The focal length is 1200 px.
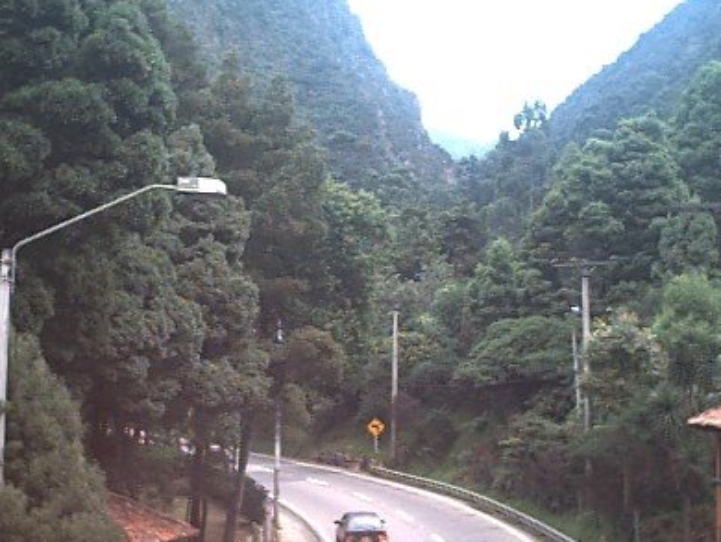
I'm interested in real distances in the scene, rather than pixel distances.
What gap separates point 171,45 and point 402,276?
69.0 ft

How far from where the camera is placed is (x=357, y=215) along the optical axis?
3381 centimetres

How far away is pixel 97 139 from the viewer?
57.9 feet

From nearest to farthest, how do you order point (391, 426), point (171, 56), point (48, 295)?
point (48, 295), point (171, 56), point (391, 426)

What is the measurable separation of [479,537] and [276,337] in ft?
26.1

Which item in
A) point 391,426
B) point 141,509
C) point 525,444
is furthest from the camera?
point 391,426

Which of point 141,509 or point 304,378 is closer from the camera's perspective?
point 141,509

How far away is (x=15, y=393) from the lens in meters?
13.8

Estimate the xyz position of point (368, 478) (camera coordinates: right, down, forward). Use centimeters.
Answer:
(33, 832, 4856)

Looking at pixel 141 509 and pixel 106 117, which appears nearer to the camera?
pixel 106 117

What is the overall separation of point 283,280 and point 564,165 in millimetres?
14161

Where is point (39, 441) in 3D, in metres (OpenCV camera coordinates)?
(-3.68, 1.95, 13.79)

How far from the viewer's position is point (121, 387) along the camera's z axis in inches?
834

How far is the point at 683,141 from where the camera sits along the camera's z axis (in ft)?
135

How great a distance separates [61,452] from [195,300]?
37.8ft

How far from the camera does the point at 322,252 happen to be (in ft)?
109

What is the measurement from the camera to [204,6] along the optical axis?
36716mm

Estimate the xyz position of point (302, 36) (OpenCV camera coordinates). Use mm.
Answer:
(-1904, -7675, 38918)

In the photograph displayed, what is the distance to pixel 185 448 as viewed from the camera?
112 ft

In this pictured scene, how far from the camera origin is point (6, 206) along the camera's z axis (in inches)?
663

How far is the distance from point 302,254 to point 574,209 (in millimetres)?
10824

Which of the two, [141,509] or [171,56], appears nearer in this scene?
[141,509]

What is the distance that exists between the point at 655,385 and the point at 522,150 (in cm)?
2289
